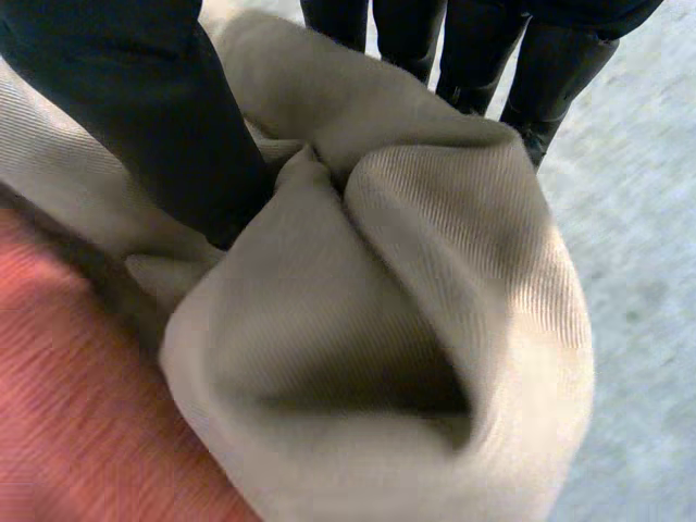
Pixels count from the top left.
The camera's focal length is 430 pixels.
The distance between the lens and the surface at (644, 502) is 428 mm.
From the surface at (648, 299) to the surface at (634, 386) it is 91 mm.
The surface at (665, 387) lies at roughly 428 mm from the camera.
